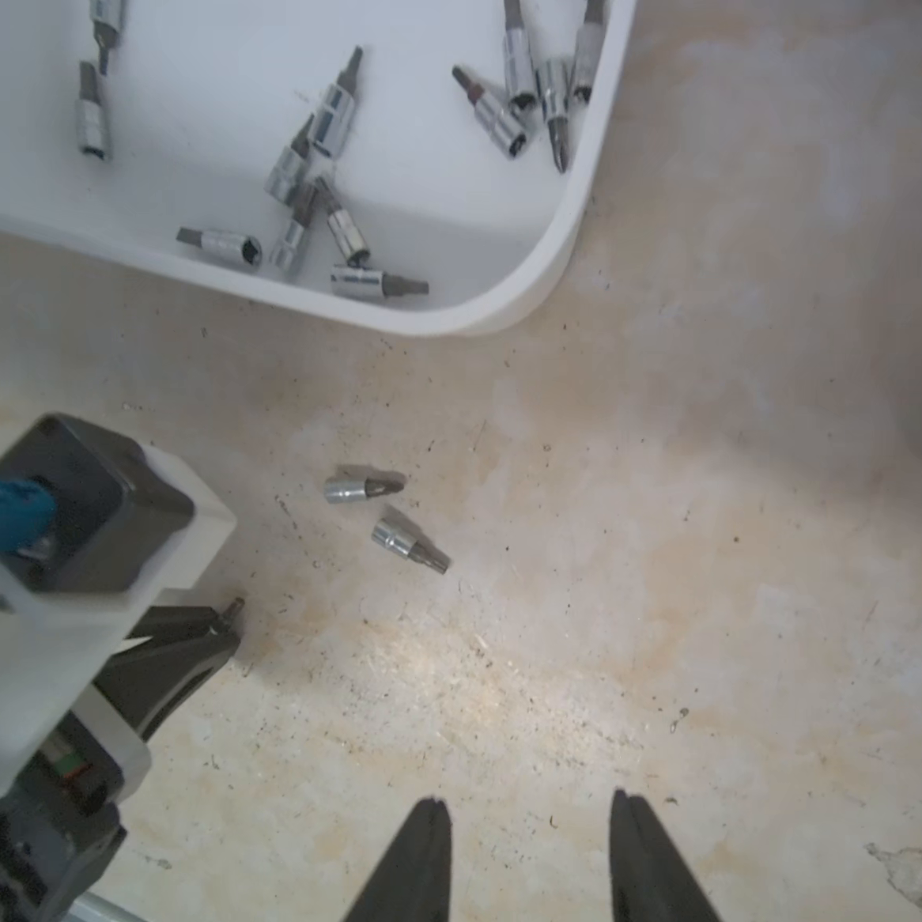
Which direction along the image's vertical axis must the gripper shift to point at the white rounded plastic box @ (222, 70)?
up
Does the white rounded plastic box @ (222, 70) lie on the left-hand or right-hand side of the gripper?
left
How far is the white rounded plastic box @ (222, 70) beyond where the jaws currently end, along the gripper axis?
about 208 mm
